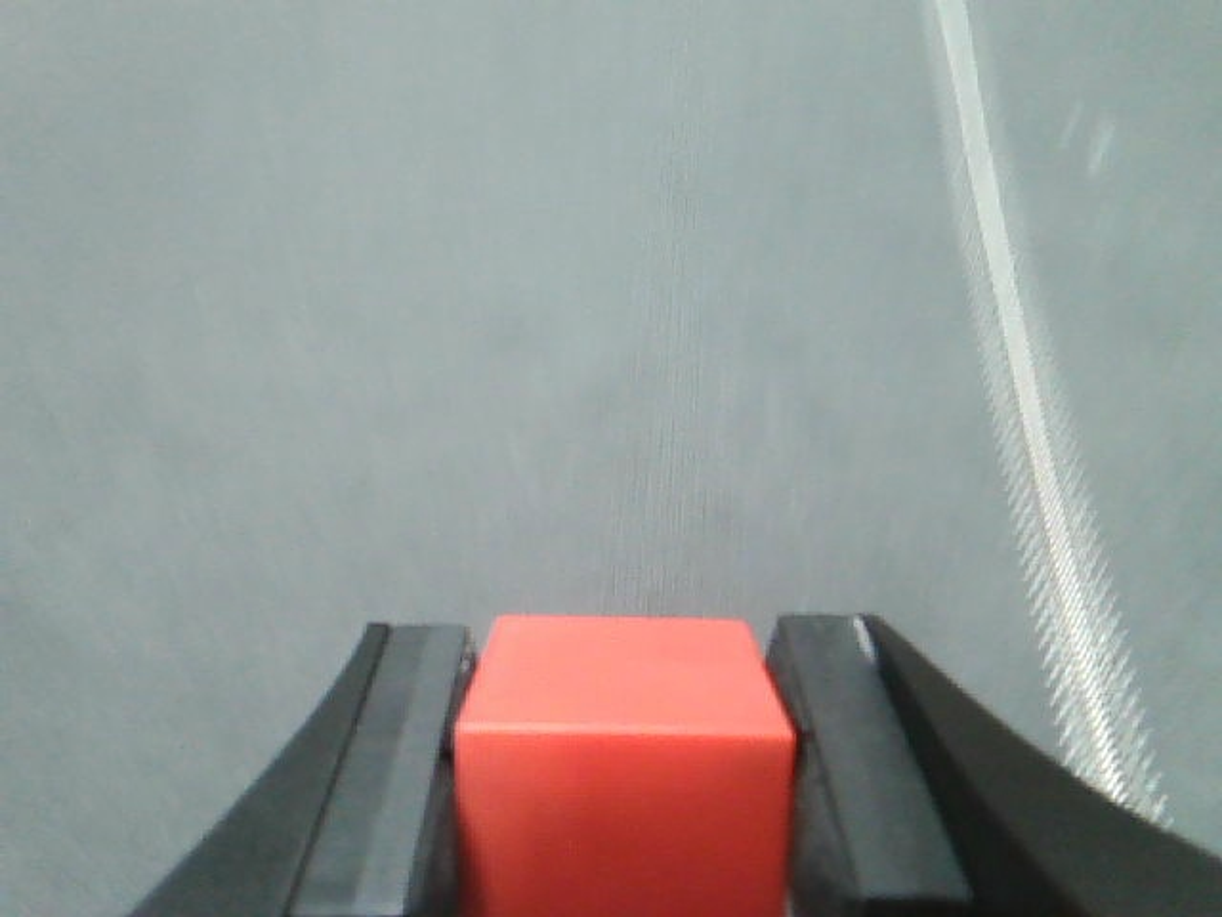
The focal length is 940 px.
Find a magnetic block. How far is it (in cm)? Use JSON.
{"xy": [621, 767], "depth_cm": 8.9}
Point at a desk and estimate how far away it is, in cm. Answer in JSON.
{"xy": [480, 287], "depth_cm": 44.0}
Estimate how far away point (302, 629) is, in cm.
33.5
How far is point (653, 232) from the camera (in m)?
0.465
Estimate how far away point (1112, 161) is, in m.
0.506
